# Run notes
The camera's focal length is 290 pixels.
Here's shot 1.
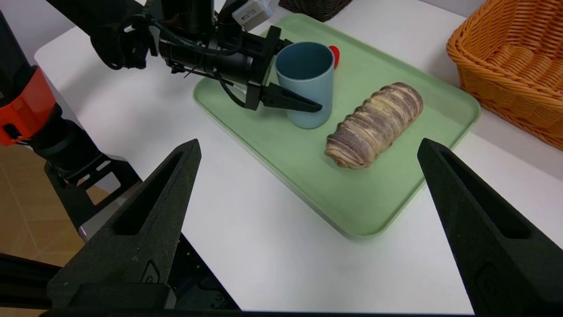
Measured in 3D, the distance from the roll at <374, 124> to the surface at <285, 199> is 0.15 meters.
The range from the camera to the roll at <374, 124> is 0.36 meters.
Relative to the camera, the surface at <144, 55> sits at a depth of 0.36 meters.
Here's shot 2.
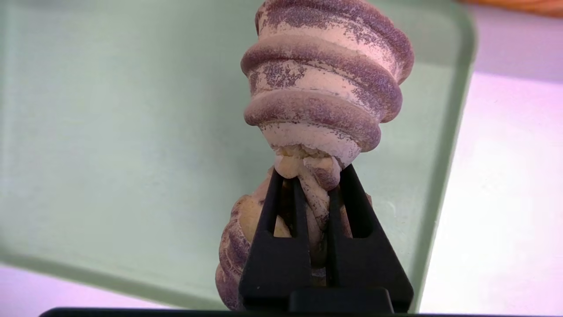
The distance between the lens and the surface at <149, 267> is 0.25 meters.
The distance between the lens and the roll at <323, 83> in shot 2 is 0.08 meters.
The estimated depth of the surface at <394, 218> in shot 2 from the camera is 0.22 meters.
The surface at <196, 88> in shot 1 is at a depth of 0.49 meters.
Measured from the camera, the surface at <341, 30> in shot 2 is 0.08 meters away.
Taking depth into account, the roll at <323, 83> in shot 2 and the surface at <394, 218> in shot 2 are 0.17 meters apart.
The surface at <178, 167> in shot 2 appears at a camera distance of 0.24 meters.
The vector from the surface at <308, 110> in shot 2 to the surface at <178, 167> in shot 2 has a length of 0.19 meters.
